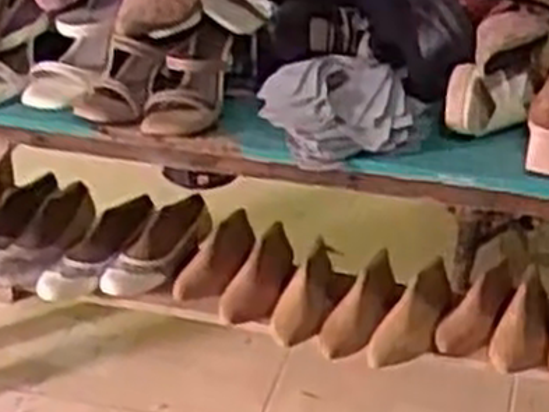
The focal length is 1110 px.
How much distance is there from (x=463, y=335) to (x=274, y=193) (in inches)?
24.44

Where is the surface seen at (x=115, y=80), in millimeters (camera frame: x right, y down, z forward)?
(-198, -157, 1423)

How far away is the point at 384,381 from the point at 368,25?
2.073 feet

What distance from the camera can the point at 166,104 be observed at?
1393mm

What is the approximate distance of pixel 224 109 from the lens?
1390mm

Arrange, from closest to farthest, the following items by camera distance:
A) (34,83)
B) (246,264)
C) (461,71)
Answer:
1. (461,71)
2. (34,83)
3. (246,264)

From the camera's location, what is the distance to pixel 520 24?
1306 mm

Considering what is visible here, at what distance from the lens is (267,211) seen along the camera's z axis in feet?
6.83

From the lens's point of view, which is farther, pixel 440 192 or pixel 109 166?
pixel 109 166

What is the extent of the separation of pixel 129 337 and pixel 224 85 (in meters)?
0.68

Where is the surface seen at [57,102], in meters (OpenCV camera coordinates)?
(-0.270, -0.129, 1.434)

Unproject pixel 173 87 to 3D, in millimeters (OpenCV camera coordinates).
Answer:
(-123, -147, 1401)

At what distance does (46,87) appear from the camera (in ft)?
4.71

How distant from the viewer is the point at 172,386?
5.993ft

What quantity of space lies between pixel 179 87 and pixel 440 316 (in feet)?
1.65

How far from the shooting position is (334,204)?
6.672 feet

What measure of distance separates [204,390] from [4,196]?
0.46 metres

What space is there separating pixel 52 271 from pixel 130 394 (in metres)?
0.27

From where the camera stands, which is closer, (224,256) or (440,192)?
(440,192)

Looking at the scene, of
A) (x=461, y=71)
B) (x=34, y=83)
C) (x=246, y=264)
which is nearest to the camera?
(x=461, y=71)

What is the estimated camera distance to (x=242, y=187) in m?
2.05

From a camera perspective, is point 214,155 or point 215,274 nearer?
point 214,155

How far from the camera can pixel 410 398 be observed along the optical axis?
1773 mm
